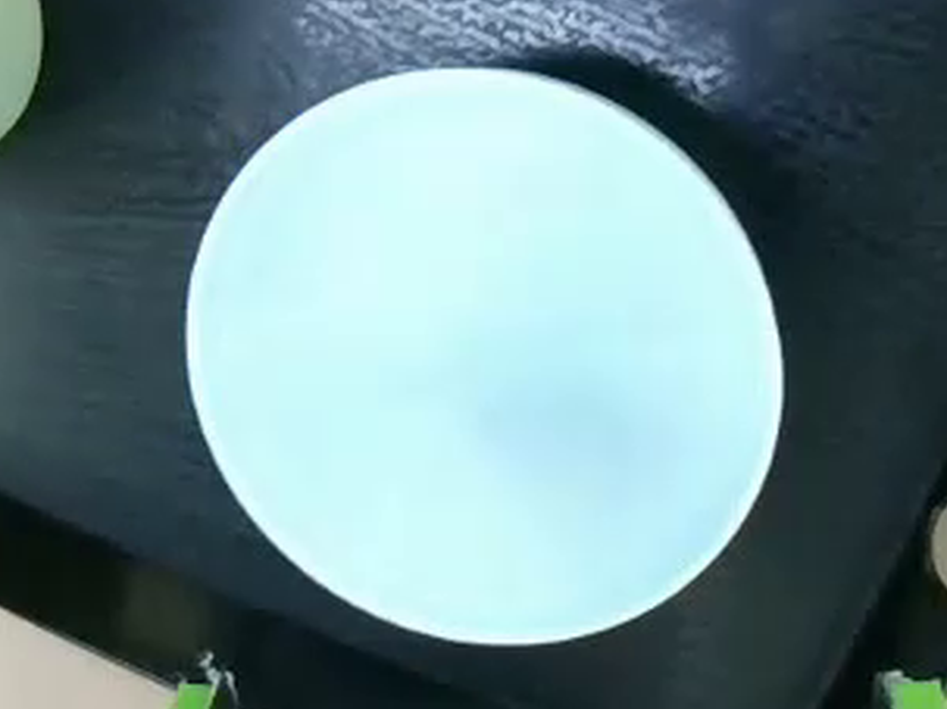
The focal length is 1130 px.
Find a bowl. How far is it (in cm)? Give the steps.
Pixel: (482, 354)
Endpoints: (185, 357), (779, 357)
Apparent size = 779 − 185 = 594 px
Real size ≈ 11.3 cm
Distance from the camera = focal length × real size / apparent size = 1130 × 11.3 / 594 = 21.5 cm
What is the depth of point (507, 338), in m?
0.20
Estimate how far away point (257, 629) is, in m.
0.30
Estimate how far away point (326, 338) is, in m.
0.21
